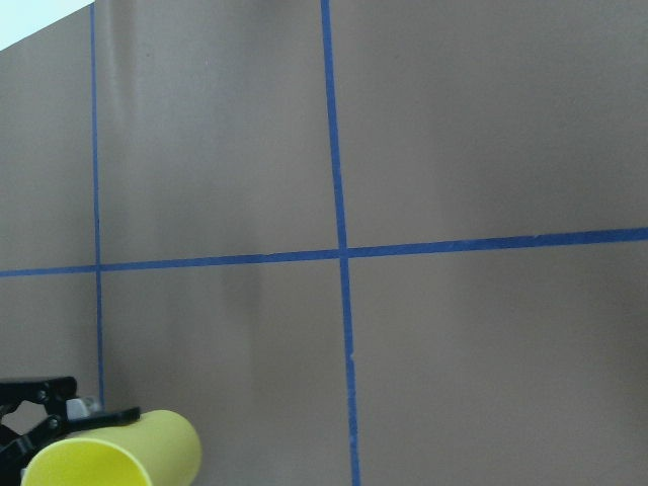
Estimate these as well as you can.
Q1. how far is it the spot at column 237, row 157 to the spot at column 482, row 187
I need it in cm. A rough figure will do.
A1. 27 centimeters

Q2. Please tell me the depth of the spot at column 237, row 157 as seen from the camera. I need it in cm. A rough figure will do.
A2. 53 centimeters

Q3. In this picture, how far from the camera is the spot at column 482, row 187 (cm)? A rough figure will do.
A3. 40 centimeters

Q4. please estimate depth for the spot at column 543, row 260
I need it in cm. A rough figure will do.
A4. 38 centimeters

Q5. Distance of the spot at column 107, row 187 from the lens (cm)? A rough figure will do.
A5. 65 centimeters

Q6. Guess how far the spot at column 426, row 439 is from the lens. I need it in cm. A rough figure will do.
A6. 42 centimeters

